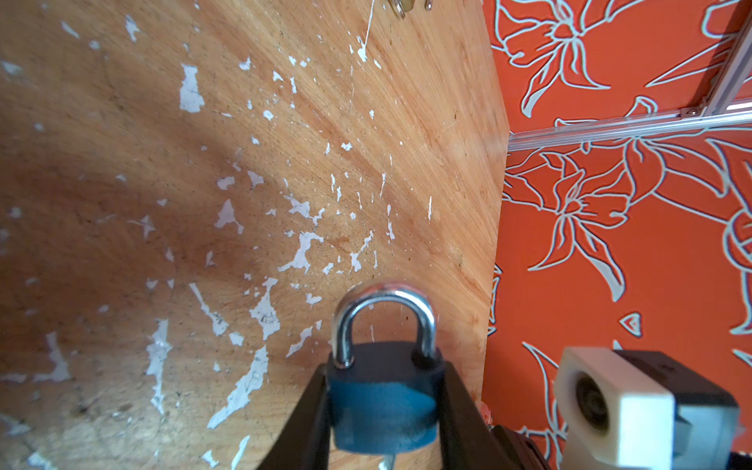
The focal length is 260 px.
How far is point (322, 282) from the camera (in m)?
0.184
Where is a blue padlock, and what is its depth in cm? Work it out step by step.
Location: (385, 379)
Endpoints: (328, 361), (443, 375)
Apparent size = √((443 - 328)² + (375 - 361)²) = 116 px
Real size ≈ 3.6 cm
Depth = focal length × real size / apparent size = 260 × 3.6 / 116 = 8.1 cm
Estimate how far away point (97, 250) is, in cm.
9.6
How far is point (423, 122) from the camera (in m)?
0.306
